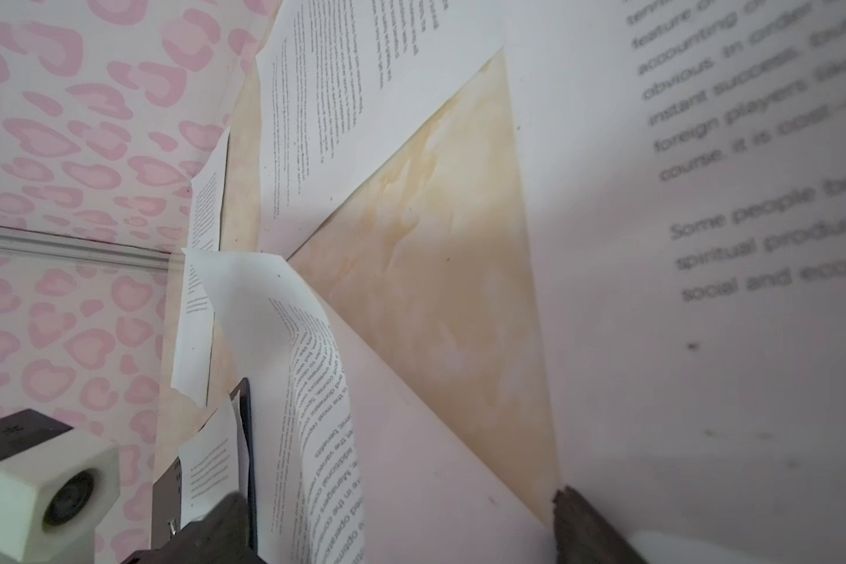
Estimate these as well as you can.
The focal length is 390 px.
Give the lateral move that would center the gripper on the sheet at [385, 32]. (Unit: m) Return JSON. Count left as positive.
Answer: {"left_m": 0.004}
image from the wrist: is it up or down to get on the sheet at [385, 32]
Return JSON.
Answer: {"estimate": "up"}
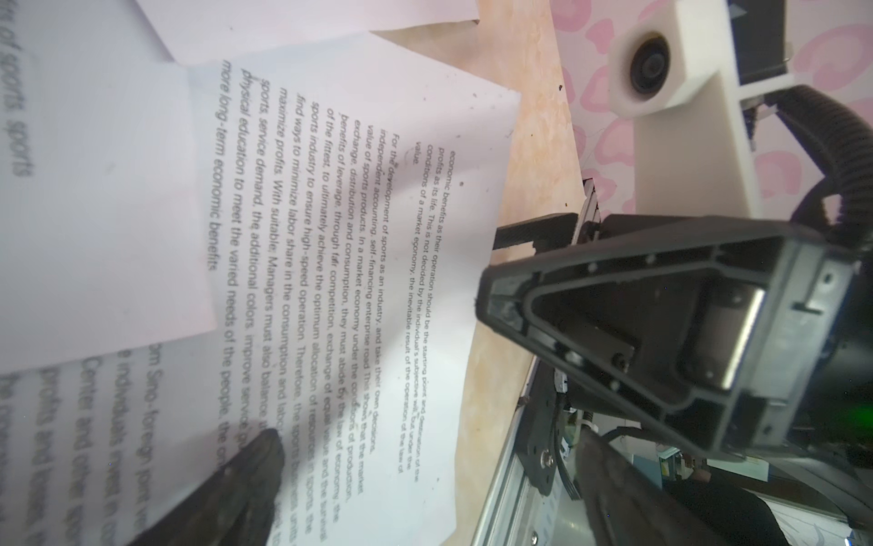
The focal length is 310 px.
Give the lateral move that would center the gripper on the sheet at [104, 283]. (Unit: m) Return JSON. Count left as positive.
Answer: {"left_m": 0.073}
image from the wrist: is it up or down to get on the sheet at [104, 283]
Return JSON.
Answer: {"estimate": "up"}
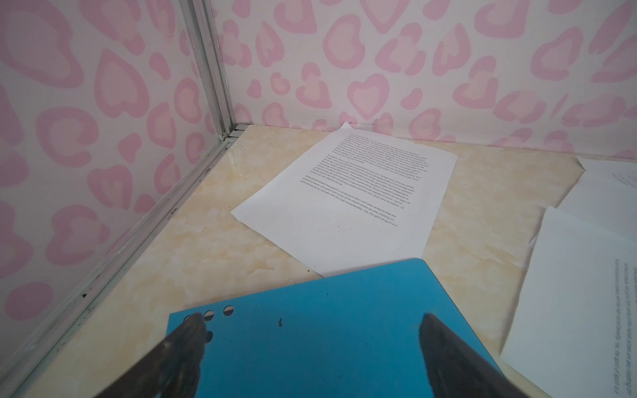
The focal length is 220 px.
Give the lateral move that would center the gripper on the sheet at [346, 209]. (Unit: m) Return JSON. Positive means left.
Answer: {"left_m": -0.048}
